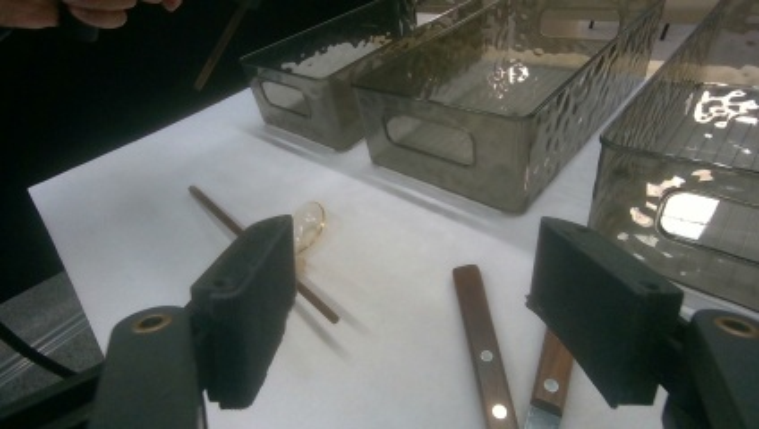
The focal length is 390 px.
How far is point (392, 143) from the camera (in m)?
0.318
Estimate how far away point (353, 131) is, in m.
0.382
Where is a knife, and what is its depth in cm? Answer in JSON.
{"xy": [554, 367], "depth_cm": 17.8}
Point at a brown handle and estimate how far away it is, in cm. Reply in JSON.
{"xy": [468, 279], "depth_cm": 22.7}
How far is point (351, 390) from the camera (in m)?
0.199
